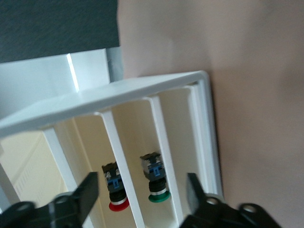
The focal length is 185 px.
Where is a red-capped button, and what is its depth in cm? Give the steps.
Position in the image: (118, 191)
Opposite edges: (106, 164), (120, 210)
Size in pixels = √((120 − 106)² + (210 − 164)²) = 48 px
Physical size ≈ 8.2 cm
Distance = focal length × physical size ÷ size in pixels = 185 × 8.2 ÷ 48 = 31.6 cm
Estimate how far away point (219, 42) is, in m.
0.244
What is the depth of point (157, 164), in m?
0.302
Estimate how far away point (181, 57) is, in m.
0.333
